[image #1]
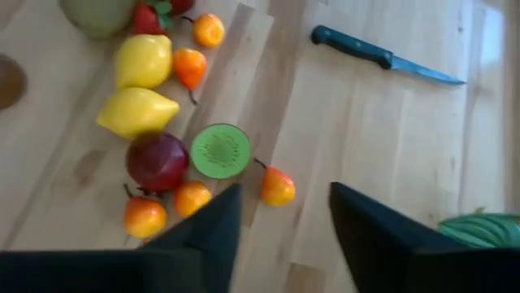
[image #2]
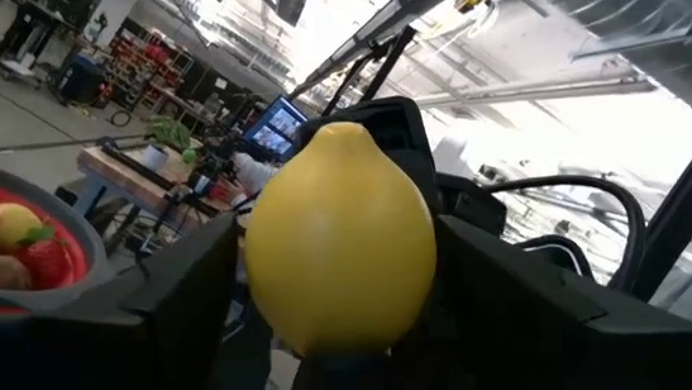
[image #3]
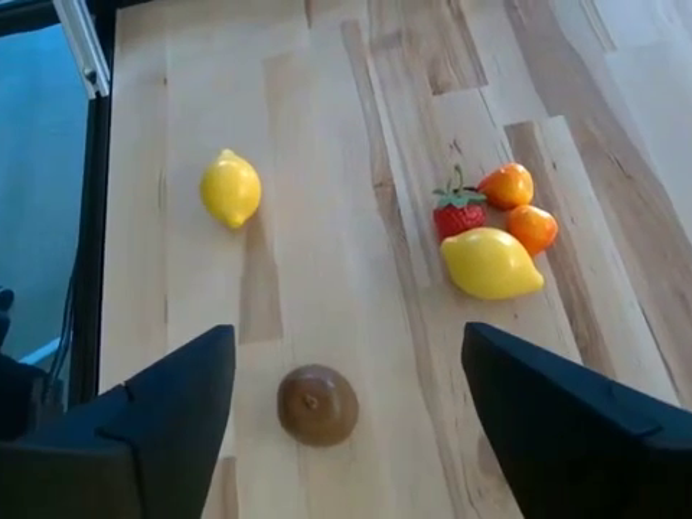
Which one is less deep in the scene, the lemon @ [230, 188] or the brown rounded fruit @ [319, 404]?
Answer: brown rounded fruit
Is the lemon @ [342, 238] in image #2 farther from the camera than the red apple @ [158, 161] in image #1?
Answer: no
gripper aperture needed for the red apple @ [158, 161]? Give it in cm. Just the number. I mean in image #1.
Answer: 4.6
